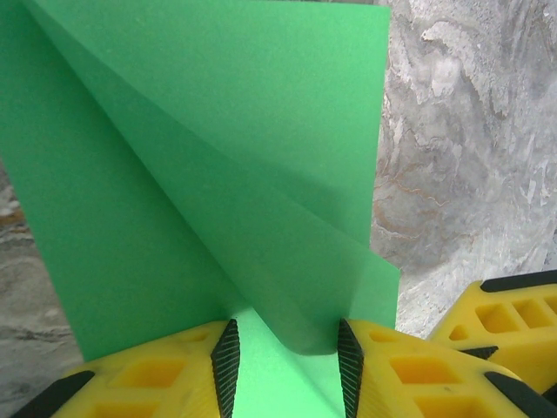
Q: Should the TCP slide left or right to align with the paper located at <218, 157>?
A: left
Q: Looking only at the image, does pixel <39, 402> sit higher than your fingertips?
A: no
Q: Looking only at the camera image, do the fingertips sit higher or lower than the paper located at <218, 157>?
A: lower
